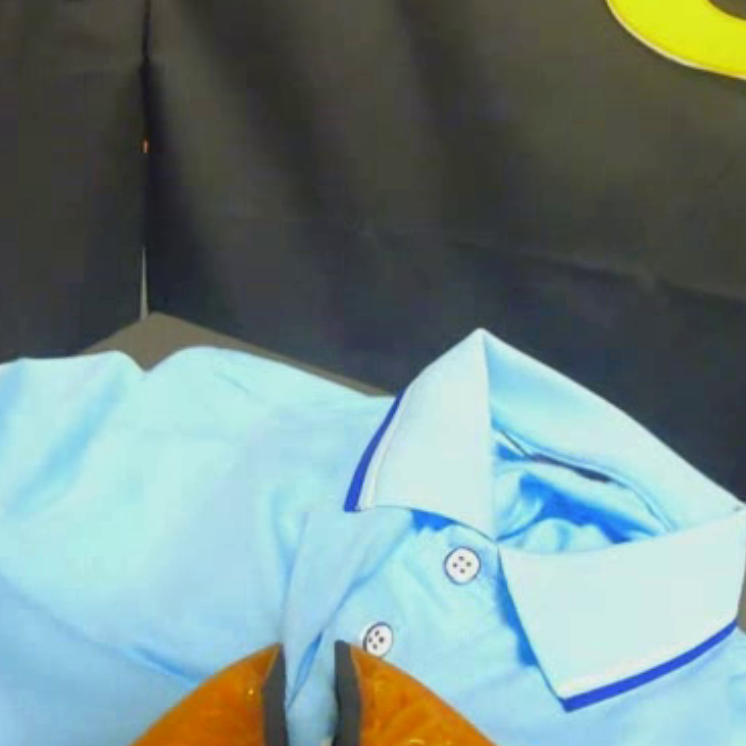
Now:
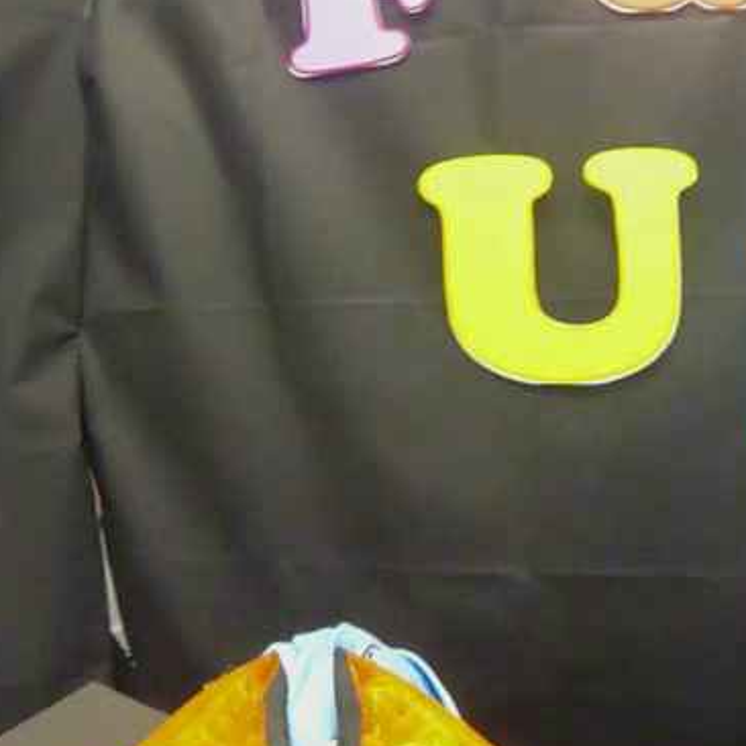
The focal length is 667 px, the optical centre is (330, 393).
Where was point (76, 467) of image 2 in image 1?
[127, 97]
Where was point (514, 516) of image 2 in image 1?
[648, 214]
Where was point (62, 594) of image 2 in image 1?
[88, 248]
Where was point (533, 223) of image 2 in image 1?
out of view
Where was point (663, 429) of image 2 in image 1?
out of view
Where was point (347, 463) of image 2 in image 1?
[463, 126]
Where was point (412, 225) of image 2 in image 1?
out of view
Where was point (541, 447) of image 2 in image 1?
[688, 141]
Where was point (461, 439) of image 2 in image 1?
[601, 116]
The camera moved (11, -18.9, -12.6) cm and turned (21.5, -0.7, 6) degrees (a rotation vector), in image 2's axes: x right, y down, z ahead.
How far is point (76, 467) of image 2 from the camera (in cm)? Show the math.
In image 1: (127, 97)
Lens distortion: too large to triangulate
Depth by eye ~ 87.9 cm
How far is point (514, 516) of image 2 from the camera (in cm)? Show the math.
In image 1: (648, 214)
Lens distortion: too large to triangulate
Depth by eye ~ 82.4 cm
